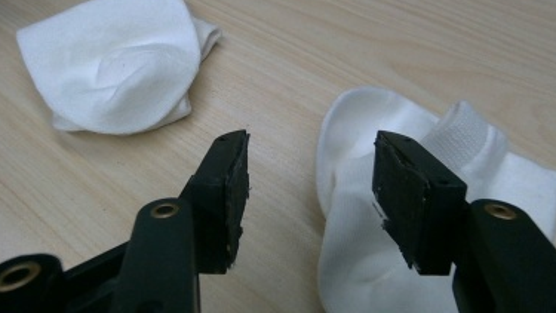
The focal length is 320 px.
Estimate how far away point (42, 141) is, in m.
0.15
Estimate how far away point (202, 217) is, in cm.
7.2
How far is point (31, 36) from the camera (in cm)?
16.0
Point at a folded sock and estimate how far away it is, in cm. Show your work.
Pixel: (119, 68)
Edges: (40, 94), (218, 29)
Size in pixels = √((218 - 40)² + (94 - 29)²) = 189 px
Actual size ≈ 9.2 cm
Depth = focal length · actual size / size in pixels = 320 · 9.2 / 189 = 15.6 cm
